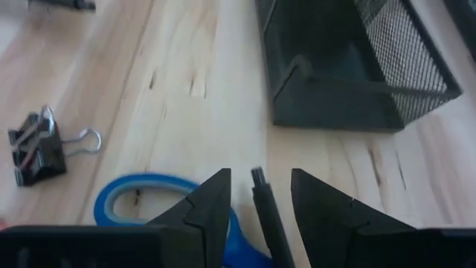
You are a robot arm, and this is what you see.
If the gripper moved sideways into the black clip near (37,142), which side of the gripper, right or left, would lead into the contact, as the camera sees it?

left

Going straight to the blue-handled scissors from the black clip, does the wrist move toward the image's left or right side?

right

